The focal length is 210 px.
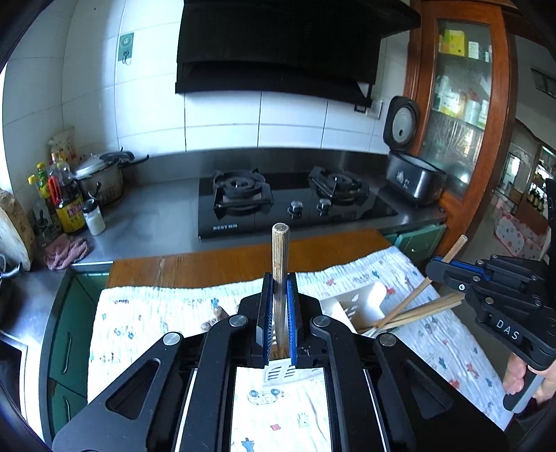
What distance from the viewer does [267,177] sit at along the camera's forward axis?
0.94 meters

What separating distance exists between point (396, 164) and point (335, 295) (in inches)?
34.40

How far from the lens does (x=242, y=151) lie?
35.71 inches

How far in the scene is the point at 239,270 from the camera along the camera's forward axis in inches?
18.45

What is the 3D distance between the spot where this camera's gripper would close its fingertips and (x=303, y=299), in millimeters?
37

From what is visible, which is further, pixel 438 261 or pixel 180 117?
pixel 180 117

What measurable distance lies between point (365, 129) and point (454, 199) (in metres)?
0.62

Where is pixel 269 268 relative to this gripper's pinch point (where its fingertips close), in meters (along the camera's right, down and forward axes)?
(-0.026, 0.064, 0.352)

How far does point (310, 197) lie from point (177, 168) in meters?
0.59

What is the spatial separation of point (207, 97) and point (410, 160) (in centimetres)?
96.6

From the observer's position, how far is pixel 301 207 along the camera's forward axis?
704 mm

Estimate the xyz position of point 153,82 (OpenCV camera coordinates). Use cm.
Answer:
(-52.1, -57.9, 61.6)

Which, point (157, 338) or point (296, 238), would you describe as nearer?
point (157, 338)

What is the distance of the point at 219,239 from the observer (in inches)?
22.35

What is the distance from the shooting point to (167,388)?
4.4 cm

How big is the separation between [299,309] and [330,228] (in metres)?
0.59

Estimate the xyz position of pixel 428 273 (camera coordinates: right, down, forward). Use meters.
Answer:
(0.125, 0.041, 0.147)

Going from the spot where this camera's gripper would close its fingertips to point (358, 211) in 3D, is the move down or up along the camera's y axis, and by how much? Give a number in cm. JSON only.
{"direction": "up", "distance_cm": 8.6}

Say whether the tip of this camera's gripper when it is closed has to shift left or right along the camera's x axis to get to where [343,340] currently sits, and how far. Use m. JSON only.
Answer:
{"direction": "right", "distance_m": 0.023}

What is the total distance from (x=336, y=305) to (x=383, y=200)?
0.75 meters

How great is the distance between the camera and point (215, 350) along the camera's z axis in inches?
2.45

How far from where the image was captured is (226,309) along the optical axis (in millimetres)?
374

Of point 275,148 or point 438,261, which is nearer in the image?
point 438,261

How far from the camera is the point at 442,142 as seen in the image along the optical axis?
34.15 inches

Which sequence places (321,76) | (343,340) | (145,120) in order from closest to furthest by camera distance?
(343,340) → (145,120) → (321,76)

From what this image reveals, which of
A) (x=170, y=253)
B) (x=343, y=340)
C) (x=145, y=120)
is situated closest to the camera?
(x=343, y=340)

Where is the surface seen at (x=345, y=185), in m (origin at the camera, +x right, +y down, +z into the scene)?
(0.265, -0.162, 0.842)
